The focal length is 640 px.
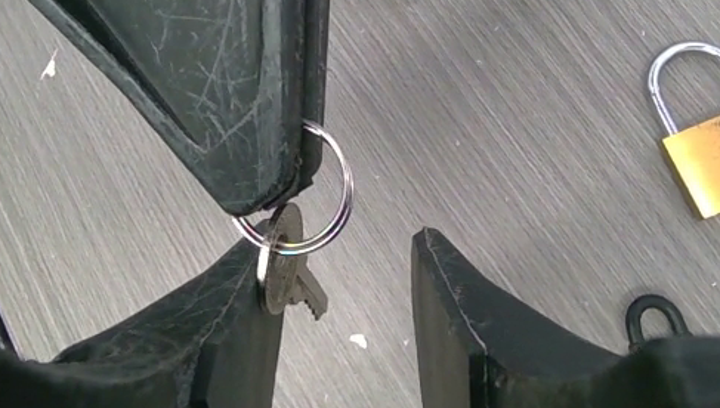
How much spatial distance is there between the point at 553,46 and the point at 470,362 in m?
0.356

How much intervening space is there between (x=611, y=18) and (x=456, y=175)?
5.46 inches

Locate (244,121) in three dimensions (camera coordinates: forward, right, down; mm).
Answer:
(99, -18, -13)

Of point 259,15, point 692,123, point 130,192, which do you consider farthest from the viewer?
point 130,192

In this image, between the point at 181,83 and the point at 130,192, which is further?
the point at 130,192

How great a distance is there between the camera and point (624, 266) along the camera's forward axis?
0.367 m

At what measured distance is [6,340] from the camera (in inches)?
16.12

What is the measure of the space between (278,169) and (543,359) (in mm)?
49

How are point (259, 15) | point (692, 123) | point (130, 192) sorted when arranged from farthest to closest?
point (130, 192) > point (692, 123) > point (259, 15)

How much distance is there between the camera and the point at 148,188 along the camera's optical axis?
0.412 m

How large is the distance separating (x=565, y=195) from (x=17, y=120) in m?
0.364

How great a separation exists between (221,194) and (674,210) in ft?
1.098

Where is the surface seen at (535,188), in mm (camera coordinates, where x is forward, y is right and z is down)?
(380, 105, -10)

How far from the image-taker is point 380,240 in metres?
0.388

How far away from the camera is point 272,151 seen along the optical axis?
0.327 feet

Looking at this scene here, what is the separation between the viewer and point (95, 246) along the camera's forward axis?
1.348 ft

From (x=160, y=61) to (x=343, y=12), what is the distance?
1.085 ft

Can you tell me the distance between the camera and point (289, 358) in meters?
0.384

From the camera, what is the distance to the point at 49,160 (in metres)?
0.425

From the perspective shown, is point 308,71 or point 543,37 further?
point 543,37

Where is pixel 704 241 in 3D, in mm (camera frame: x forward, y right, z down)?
(363, 196, 21)

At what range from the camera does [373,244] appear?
38.8 centimetres

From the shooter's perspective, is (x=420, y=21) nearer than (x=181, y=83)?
No
